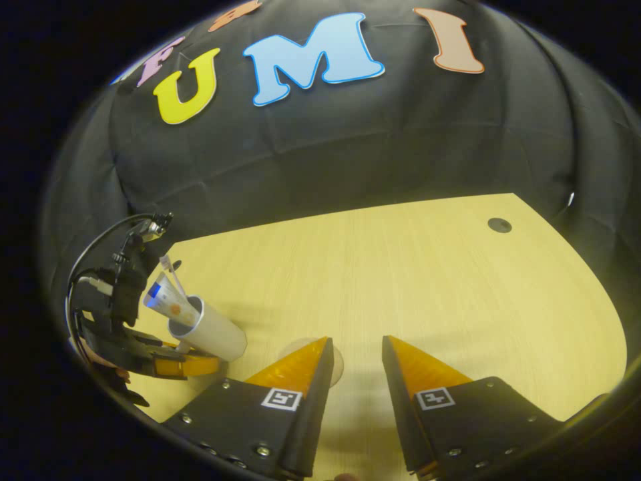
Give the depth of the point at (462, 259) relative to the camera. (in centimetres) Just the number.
28.9
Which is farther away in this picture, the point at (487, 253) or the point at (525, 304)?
point at (487, 253)
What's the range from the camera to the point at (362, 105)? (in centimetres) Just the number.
41.0
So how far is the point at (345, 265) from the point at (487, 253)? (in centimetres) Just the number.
24.9
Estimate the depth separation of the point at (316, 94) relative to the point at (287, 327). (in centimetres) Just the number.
13.9
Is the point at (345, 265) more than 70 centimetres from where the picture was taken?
No
